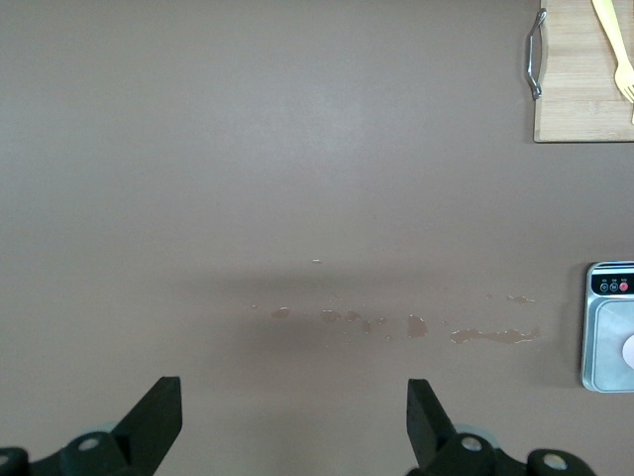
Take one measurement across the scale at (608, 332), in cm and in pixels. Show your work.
True size ≈ 19.4 cm
Edges: (607, 262), (607, 392)
Size in pixels = 392 - 262 = 130 px
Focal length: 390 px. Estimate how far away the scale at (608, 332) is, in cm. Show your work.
Depth = focal length × true size / size in pixels = 390 × 19.4 / 130 = 58.2 cm
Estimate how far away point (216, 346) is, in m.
0.590
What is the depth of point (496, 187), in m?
0.562
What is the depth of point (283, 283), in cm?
57.8
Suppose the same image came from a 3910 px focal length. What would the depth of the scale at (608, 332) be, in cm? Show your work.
Depth = focal length × true size / size in pixels = 3910 × 19.4 / 130 = 583.5 cm
